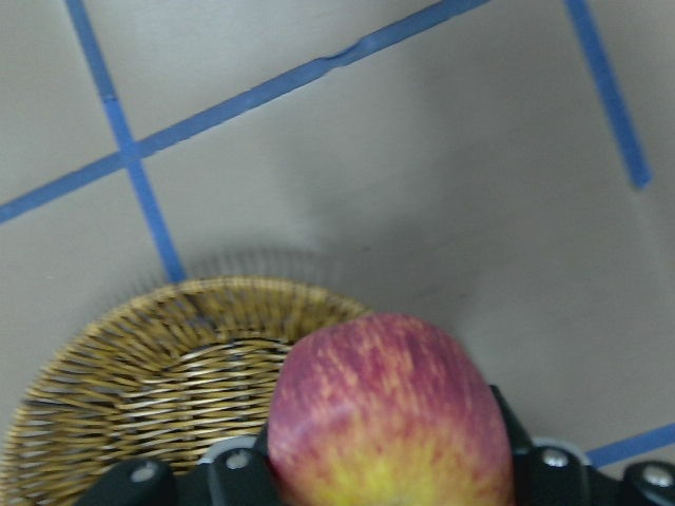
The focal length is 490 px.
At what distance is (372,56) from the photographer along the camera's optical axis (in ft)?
0.849

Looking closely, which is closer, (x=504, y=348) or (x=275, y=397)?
(x=275, y=397)

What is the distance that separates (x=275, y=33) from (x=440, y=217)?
0.433 feet

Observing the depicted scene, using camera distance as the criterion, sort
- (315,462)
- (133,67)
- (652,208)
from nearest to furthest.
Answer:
1. (315,462)
2. (652,208)
3. (133,67)

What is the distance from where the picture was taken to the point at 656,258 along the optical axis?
251 millimetres

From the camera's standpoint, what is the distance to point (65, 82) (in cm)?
27.6

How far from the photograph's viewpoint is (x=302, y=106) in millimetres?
265

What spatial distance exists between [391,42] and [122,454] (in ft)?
0.883

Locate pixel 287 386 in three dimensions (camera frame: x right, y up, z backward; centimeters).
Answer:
(-1.4, -3.2, -11.8)

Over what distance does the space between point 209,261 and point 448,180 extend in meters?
0.139

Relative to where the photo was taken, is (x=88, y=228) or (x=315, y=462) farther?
(x=88, y=228)

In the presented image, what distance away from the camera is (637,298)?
9.97 inches

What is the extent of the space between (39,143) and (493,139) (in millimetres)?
253

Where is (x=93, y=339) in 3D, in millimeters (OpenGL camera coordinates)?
(-124, -43, -241)

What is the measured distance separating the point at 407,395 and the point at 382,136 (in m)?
0.181

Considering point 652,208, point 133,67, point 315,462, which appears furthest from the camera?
point 133,67

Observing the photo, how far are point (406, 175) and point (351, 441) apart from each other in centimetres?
18.1

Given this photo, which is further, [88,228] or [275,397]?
[88,228]

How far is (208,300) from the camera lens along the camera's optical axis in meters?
0.242

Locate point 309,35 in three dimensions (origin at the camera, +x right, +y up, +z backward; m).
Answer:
(-0.020, 0.116, -0.261)

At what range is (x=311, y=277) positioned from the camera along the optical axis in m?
0.272

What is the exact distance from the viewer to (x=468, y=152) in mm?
258

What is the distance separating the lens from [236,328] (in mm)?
261
